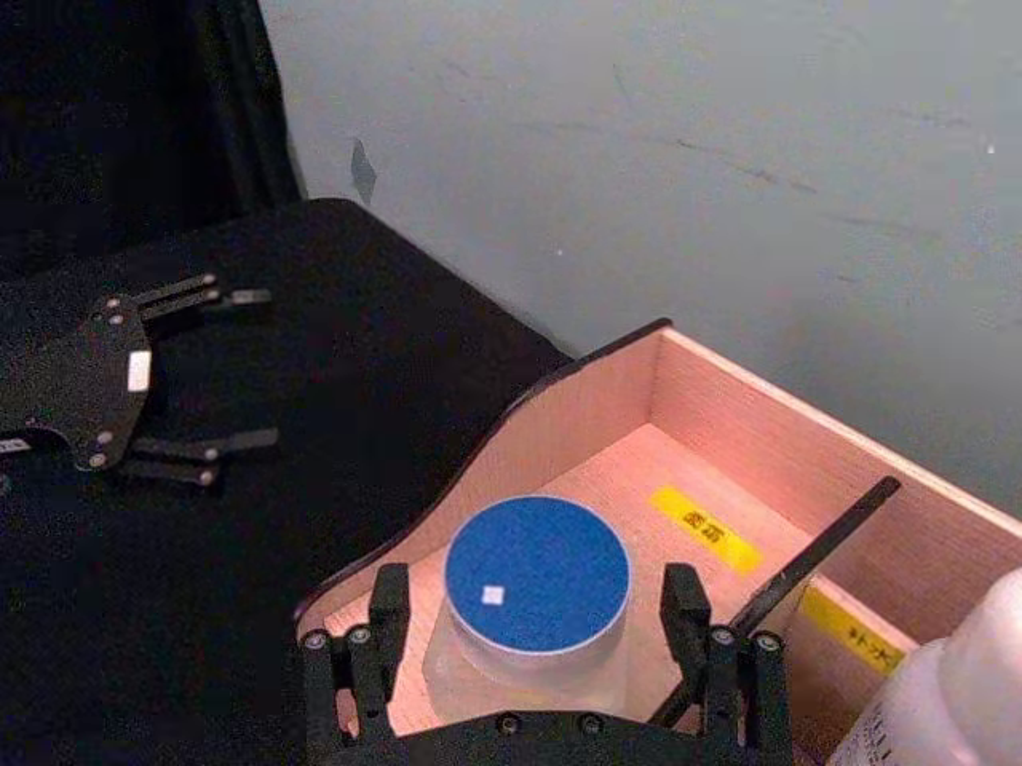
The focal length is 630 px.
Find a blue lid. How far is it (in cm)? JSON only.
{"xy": [534, 564], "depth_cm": 17.0}
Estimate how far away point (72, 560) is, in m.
0.355
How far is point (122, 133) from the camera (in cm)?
72.5
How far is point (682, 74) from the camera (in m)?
0.313
